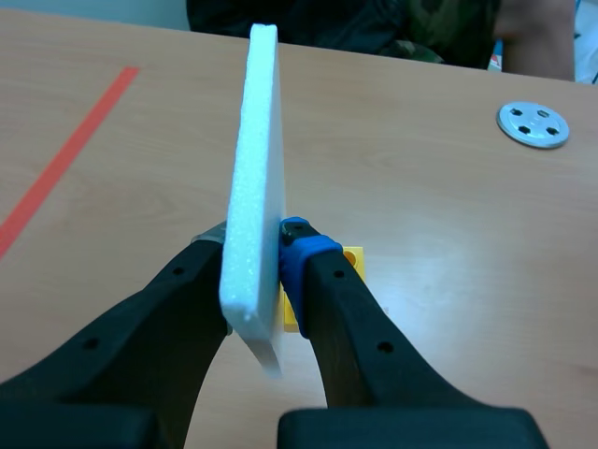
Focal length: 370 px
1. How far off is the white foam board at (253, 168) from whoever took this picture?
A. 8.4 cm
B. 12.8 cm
A. 8.4 cm
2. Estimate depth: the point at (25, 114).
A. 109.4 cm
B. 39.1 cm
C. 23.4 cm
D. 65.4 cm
B. 39.1 cm
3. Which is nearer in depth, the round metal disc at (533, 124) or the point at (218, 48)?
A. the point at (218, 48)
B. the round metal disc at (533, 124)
B. the round metal disc at (533, 124)
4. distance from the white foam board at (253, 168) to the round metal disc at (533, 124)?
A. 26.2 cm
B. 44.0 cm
B. 44.0 cm
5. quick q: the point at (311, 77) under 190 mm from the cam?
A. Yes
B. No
B. No
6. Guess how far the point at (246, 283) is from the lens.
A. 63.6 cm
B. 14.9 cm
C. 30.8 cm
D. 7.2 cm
D. 7.2 cm
